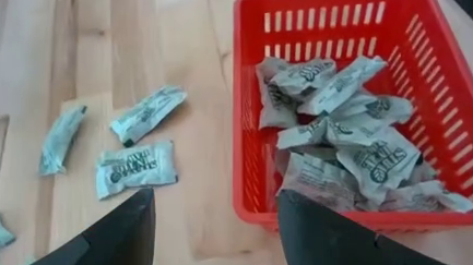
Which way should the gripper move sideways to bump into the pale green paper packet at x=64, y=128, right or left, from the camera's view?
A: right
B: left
B
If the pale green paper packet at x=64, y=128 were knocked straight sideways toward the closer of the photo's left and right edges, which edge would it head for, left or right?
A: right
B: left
B
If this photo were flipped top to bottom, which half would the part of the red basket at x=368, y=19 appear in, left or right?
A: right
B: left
A
